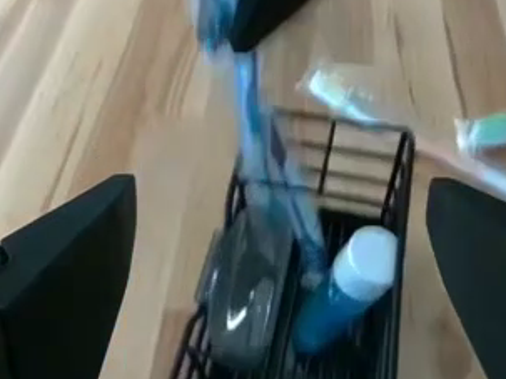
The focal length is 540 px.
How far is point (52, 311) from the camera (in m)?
0.068
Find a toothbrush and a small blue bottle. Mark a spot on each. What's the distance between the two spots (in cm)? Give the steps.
Toothbrush: at (495, 131), depth ≈ 33.9 cm
Small blue bottle: at (358, 284), depth ≈ 20.1 cm
Difference across the image ≈ 12.9 cm
Depth difference = 33.9 - 20.1 = 13.8 cm
Total distance = √(difference across the image² + depth difference²) = √(12.9² + 13.8²) = 18.9 cm
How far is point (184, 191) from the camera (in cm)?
34.6
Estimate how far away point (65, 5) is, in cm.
47.9
